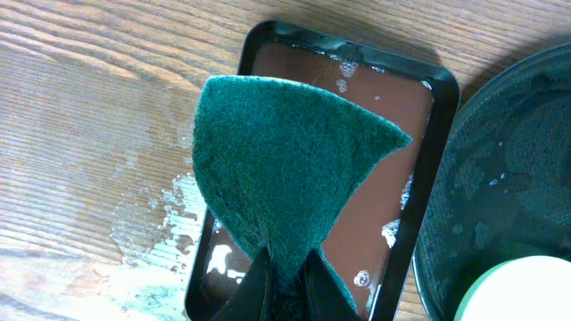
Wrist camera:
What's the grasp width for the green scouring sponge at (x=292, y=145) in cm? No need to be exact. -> 6 centimetres
